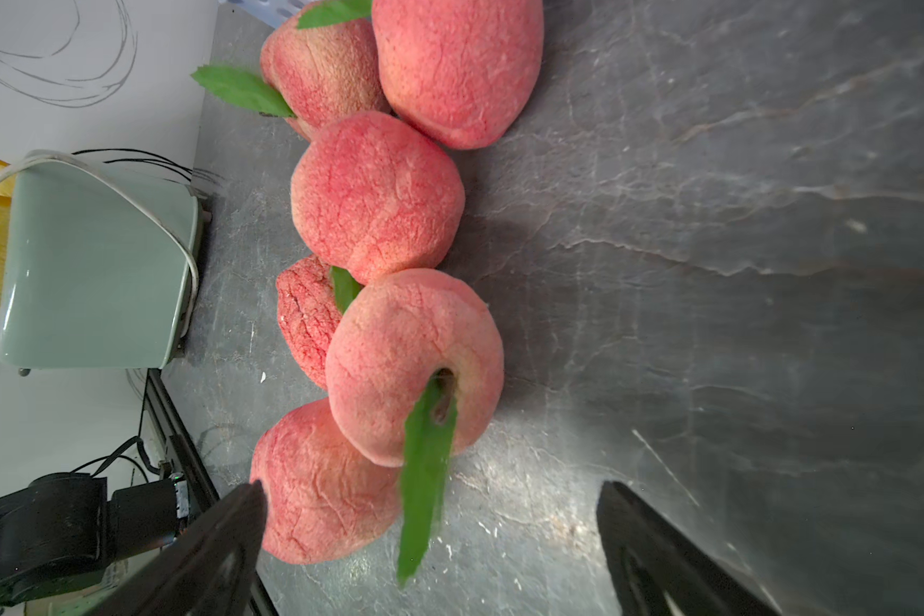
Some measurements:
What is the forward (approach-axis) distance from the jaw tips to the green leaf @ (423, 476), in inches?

About 0.3 in along the axis.

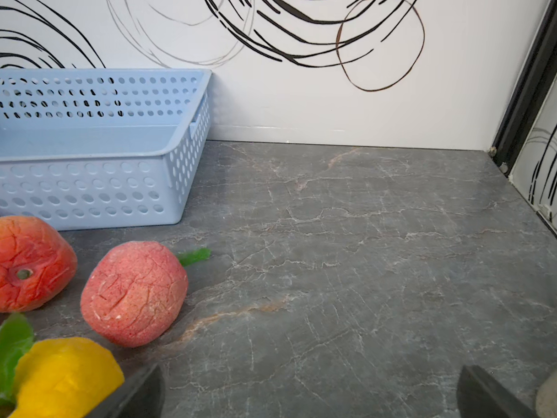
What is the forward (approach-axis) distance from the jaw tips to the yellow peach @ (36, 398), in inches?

About 1.0 in along the axis.

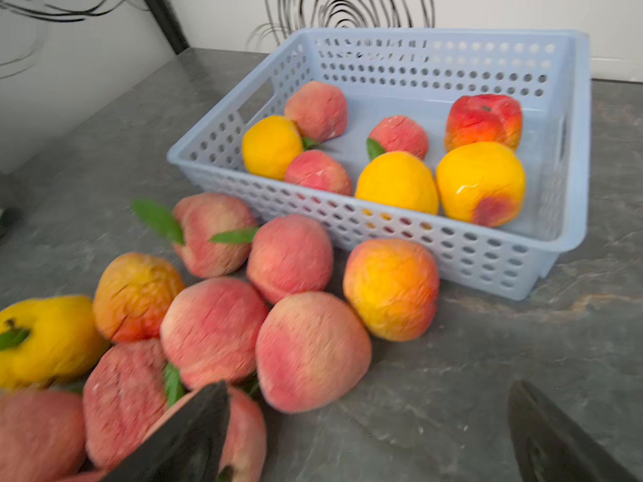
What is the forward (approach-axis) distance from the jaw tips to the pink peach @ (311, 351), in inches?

About 2.6 in along the axis.

